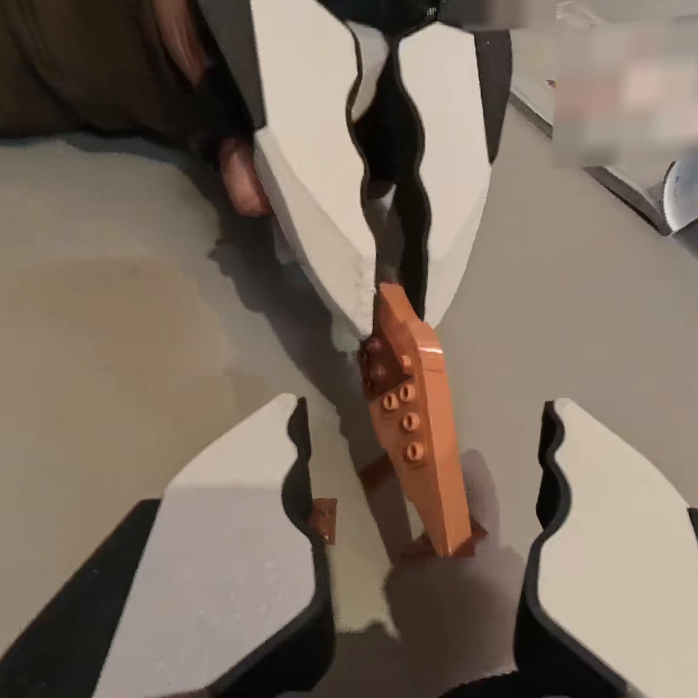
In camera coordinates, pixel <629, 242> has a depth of 26.5 centimeters.
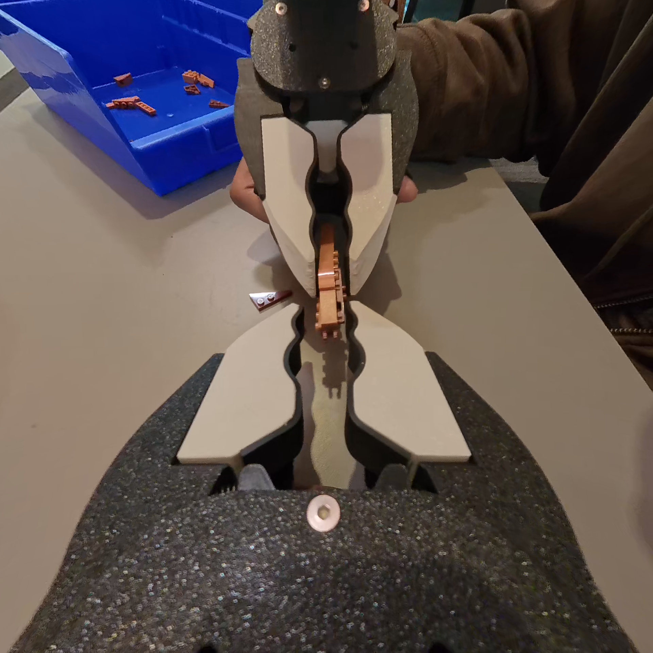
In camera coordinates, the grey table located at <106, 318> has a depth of 19.0 centimeters.
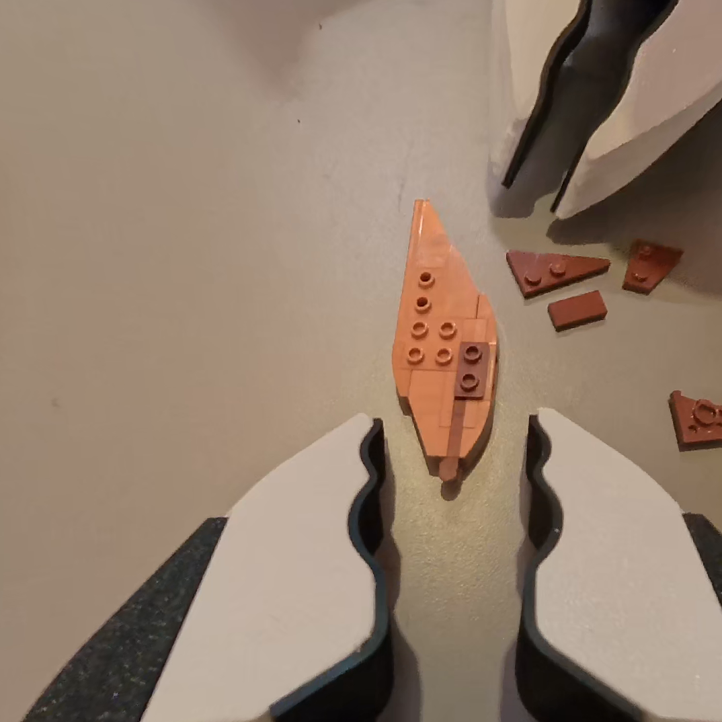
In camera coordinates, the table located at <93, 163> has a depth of 20.9 centimeters.
